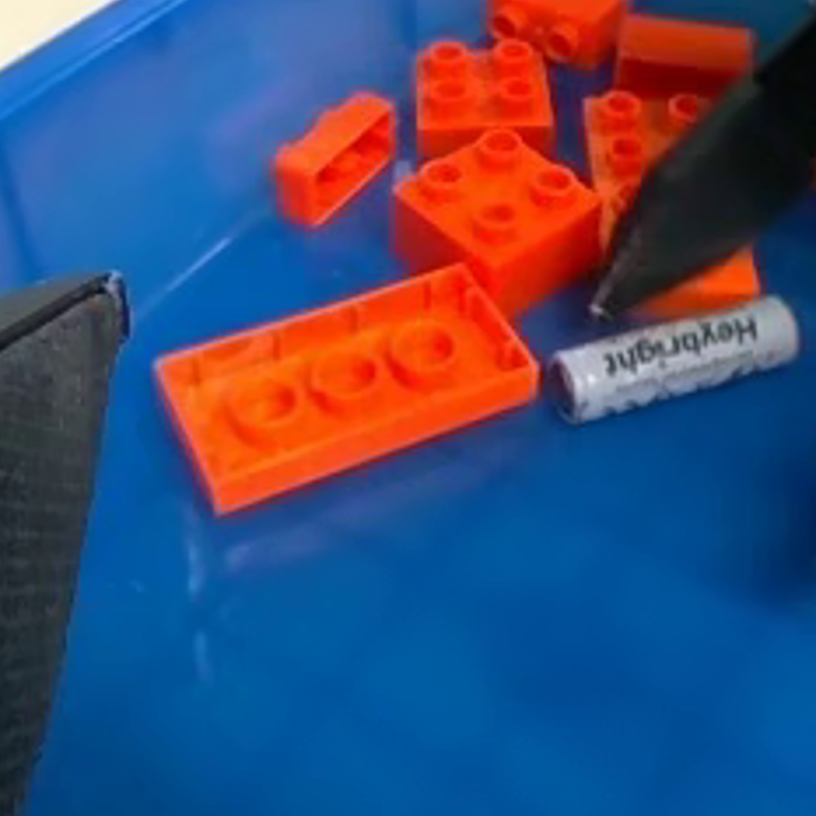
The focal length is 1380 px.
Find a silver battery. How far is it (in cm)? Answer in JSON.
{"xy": [695, 351], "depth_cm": 24.5}
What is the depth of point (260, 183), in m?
0.28
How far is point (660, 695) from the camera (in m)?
0.20
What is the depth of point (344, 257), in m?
0.28
